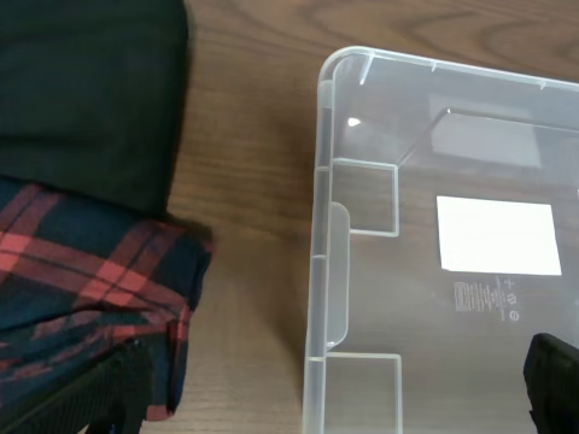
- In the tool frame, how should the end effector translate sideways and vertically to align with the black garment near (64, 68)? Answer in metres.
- To line the gripper up with the black garment near (64, 68) in its own frame, it should move 0.204 m to the left and 0.044 m up.
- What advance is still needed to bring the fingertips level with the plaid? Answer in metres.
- Something like 0.141 m.
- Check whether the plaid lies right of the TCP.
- no
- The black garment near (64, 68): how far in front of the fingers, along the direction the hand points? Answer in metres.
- Around 0.246 m to go.
